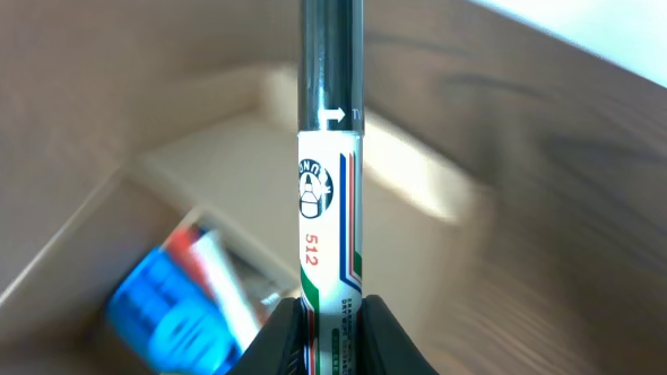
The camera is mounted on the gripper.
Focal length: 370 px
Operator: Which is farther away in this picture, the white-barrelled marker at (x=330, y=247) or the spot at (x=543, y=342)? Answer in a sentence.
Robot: Measured from the camera, the farther of the white-barrelled marker at (x=330, y=247) and the spot at (x=543, y=342) is the spot at (x=543, y=342).
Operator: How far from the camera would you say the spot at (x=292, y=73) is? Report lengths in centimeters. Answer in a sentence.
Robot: The spot at (x=292, y=73) appears at a camera distance of 34 centimeters.
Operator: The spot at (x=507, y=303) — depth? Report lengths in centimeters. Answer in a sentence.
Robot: In camera coordinates, the spot at (x=507, y=303) has a depth of 28 centimeters.
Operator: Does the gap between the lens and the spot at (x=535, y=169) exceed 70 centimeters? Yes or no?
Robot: no
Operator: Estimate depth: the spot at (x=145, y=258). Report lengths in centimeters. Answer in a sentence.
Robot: The estimated depth of the spot at (x=145, y=258) from the camera is 28 centimeters.
